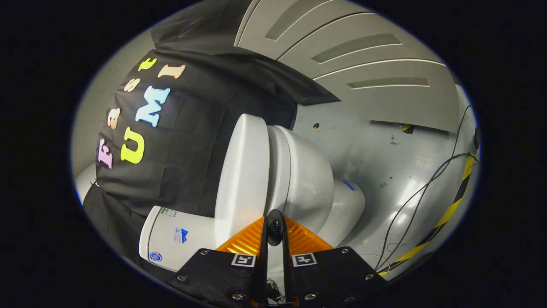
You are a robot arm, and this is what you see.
Determine whether the grey floor located at x=376, y=150 is located at a distance greater than 80 centimeters from the camera. Answer in JSON. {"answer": false}
Not the pixel distance, the real one: how far is the point at x=173, y=149 from the grey floor located at x=376, y=150? Use centimeters. Round it. Answer in JSON. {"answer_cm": 130}
How much farther than the point at x=340, y=81 is the point at x=275, y=76 from the camera? Use centimeters. Round it. Answer in JSON. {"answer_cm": 51}
Give me the depth of the point at x=189, y=204. Use centimeters. Round it. Answer in JSON. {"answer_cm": 98}
